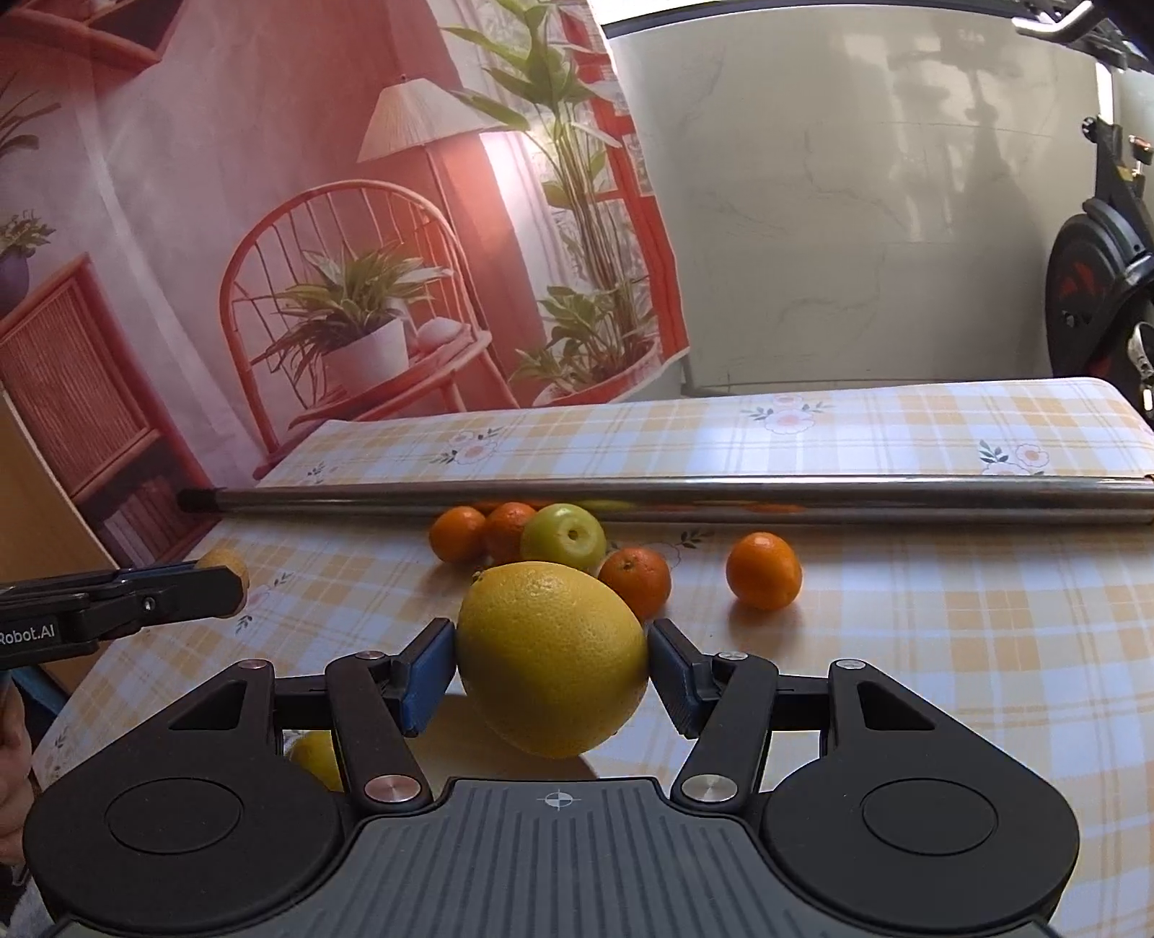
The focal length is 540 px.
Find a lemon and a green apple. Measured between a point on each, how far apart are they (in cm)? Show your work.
Lemon: at (550, 649), depth ≈ 12.0 cm
Green apple: at (567, 535), depth ≈ 28.7 cm
Offset in the image plane ≈ 1.8 cm
Depth offset = 28.7 - 12.0 = 16.7 cm
Total distance = √(offset in the image plane² + depth offset²) = √(1.8² + 16.7²) = 16.8 cm
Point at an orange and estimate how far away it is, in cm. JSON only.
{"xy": [763, 568], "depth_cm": 23.8}
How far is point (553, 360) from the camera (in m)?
1.013
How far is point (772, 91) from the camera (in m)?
0.870
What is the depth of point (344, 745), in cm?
6.5
